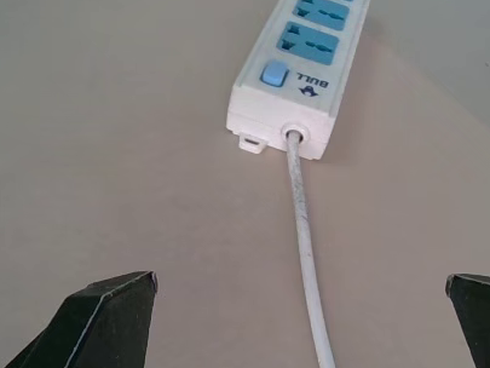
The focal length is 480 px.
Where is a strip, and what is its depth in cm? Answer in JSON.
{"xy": [304, 40], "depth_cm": 28.4}
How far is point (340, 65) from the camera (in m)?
0.278
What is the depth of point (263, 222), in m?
0.271
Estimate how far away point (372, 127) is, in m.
0.323
